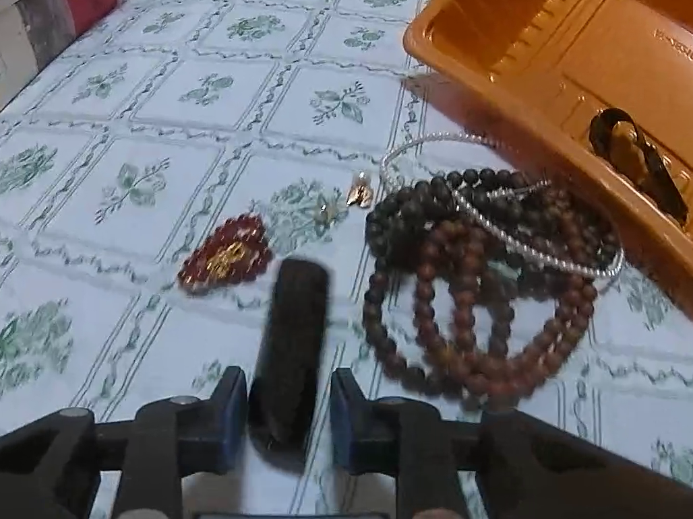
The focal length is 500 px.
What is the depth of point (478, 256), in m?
0.185
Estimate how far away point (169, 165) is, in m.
0.257
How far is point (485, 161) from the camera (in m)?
0.250
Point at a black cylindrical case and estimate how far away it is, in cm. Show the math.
Location: (291, 349)
Edge pixels: (259, 352), (320, 362)
Apparent size = √((320 - 259)² + (362 - 352)²) = 62 px
Real size ≈ 2.0 cm
Distance = focal length × real size / apparent size = 500 × 2.0 / 62 = 16.1 cm
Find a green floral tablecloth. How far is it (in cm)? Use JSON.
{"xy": [35, 207], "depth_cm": 24.1}
